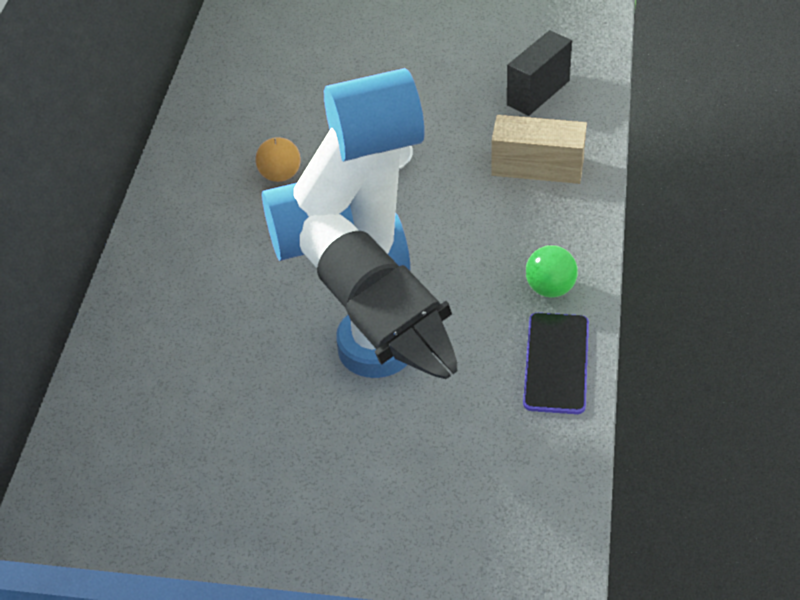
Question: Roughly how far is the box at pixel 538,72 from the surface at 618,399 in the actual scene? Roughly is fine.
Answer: 3 feet.

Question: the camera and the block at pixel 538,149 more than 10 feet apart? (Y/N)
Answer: N.

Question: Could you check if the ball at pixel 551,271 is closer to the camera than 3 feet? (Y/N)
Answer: N.

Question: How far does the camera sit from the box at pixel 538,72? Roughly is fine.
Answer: 6 feet.

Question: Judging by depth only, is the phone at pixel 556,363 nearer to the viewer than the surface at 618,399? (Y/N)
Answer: Y.

